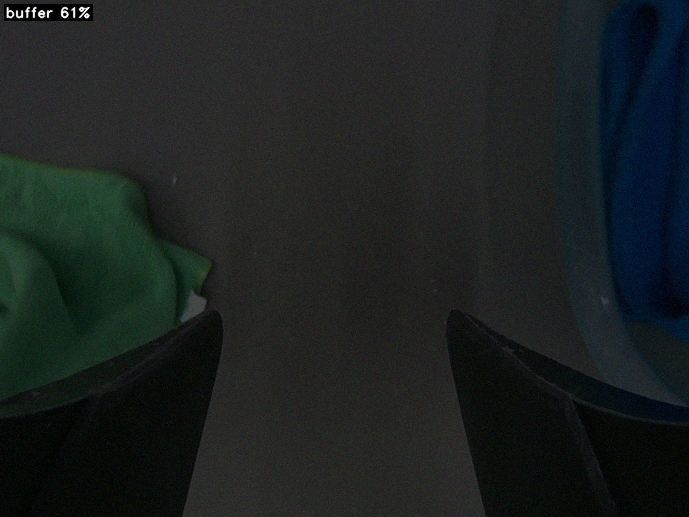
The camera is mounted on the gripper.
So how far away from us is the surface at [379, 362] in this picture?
Roughly 23.9 cm.
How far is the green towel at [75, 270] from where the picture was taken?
About 29.0 cm.
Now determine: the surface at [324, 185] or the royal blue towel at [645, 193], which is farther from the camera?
The surface at [324, 185] sits farther back.
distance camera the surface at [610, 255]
Roughly 19.8 cm.
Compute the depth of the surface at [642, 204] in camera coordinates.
I'd estimate 19.3 cm.
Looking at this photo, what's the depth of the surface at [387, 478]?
Close to 23.6 cm.
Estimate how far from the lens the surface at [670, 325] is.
Close to 18.1 cm.
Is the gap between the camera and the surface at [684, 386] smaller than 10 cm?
No
